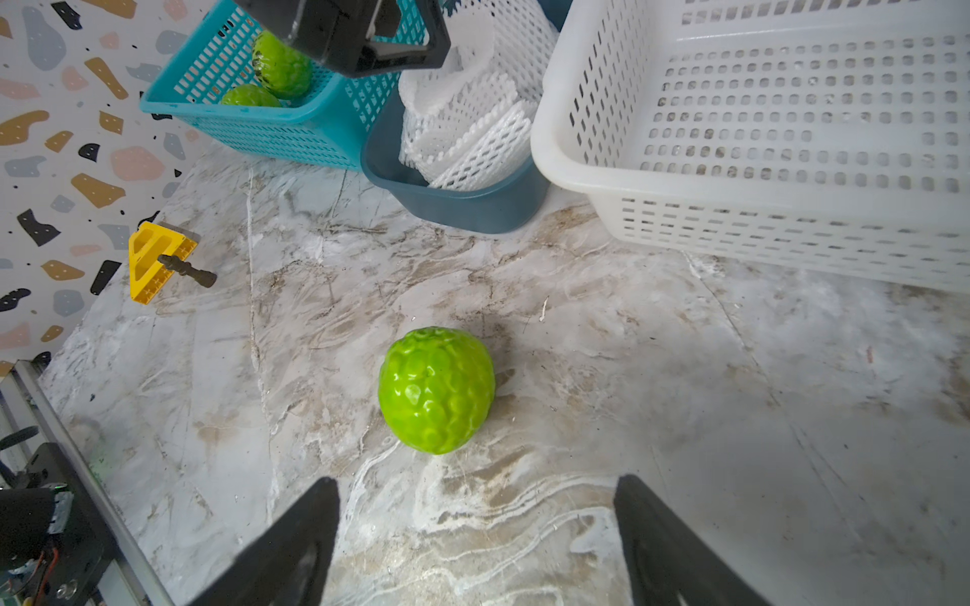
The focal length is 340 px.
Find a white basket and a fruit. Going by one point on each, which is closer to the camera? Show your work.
White basket: pixel (759, 131), depth ≈ 24.1 cm
Fruit: pixel (436, 390), depth ≈ 18.8 cm
Depths: 18.8 < 24.1
Closer: fruit
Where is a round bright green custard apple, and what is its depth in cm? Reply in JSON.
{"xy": [247, 93], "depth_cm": 42.1}
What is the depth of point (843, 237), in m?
0.151
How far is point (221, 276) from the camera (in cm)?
40.5
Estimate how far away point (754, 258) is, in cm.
20.2
